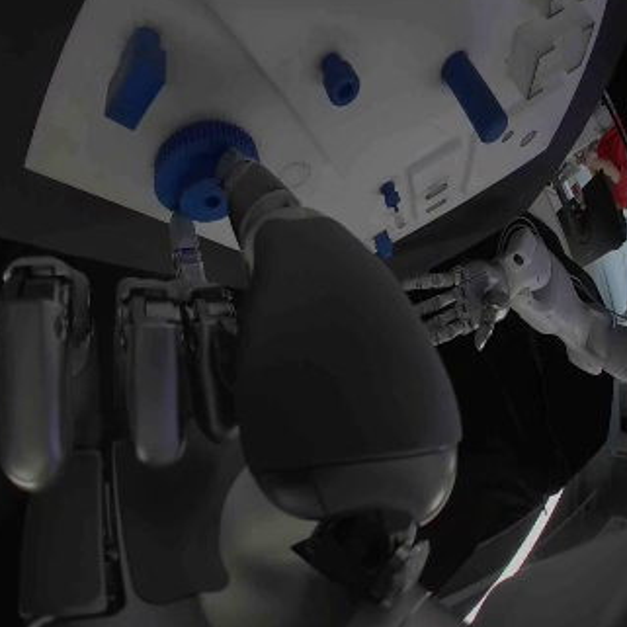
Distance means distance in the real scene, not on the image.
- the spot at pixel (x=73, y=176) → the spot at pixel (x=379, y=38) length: 0.159 meters.
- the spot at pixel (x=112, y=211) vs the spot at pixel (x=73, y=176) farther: The spot at pixel (x=112, y=211).
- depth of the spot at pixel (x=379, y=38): 0.080 meters.
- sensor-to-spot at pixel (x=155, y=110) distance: 0.083 meters.
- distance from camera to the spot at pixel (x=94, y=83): 0.058 meters.
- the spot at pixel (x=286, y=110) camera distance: 0.113 meters.
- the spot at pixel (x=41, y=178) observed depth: 0.080 meters.
